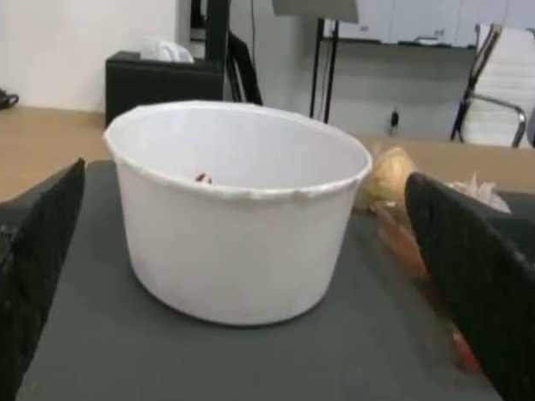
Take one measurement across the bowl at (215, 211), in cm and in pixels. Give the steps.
True span ≈ 22.0 cm
Edges: (179, 312), (254, 105)
Apparent span = sqrt((254 - 179)^2 + (312 - 105)^2) = 220 px
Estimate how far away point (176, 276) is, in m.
0.309
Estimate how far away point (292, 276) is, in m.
0.306
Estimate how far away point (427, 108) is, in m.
3.173
